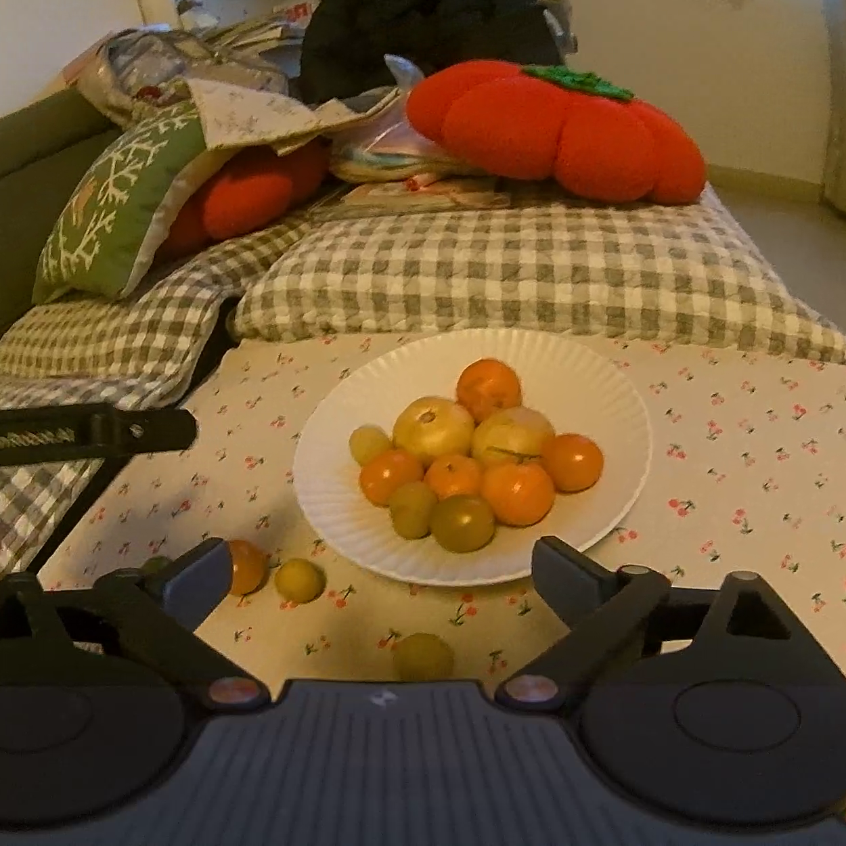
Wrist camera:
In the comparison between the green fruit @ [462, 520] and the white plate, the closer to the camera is the green fruit.
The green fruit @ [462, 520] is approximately 0.031 m in width.
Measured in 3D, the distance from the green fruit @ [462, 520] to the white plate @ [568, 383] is 0.137 m.
